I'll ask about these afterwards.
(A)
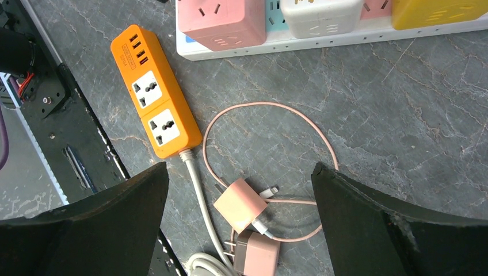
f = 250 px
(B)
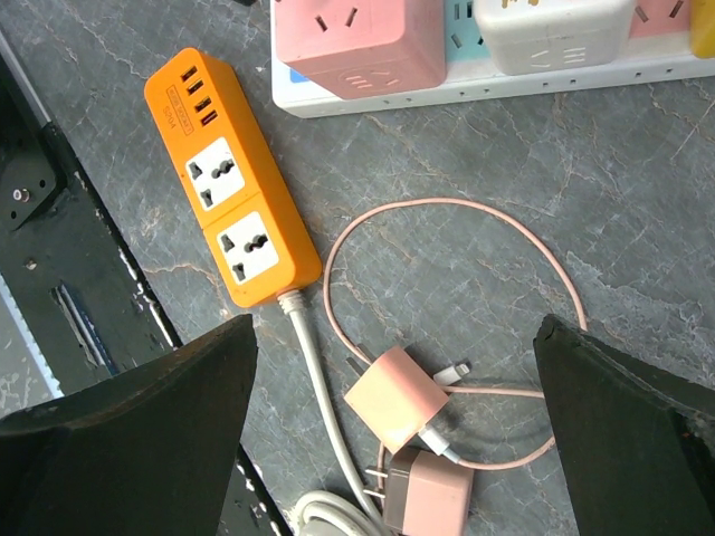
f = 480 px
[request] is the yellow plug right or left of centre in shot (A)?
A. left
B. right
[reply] A
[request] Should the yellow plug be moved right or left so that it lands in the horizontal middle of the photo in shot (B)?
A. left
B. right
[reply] B
